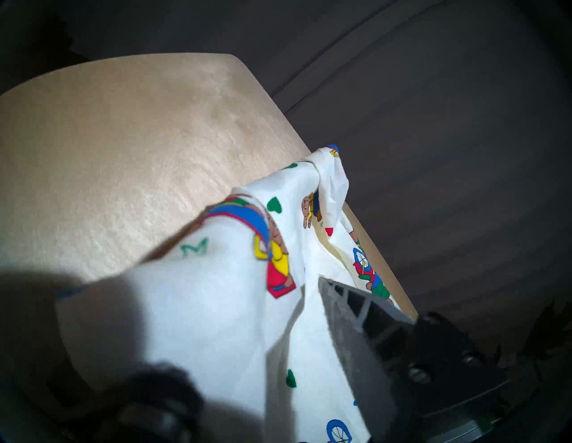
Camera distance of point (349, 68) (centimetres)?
approx. 60.1 cm

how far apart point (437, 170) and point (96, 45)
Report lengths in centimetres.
approx. 149.1 cm

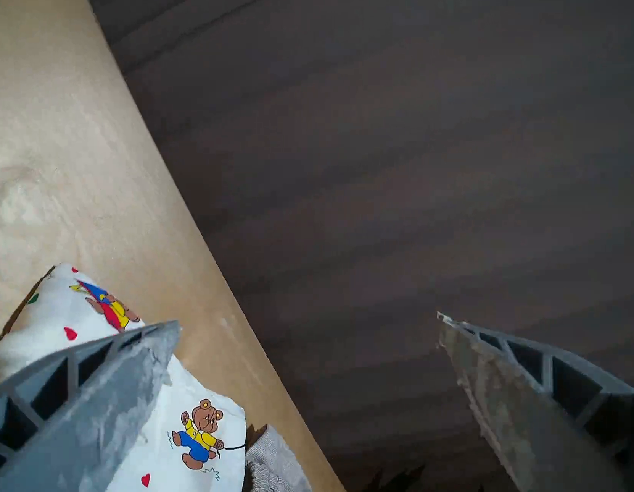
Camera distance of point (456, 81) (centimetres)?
approx. 75.8 cm

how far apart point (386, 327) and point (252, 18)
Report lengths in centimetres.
approx. 86.5 cm

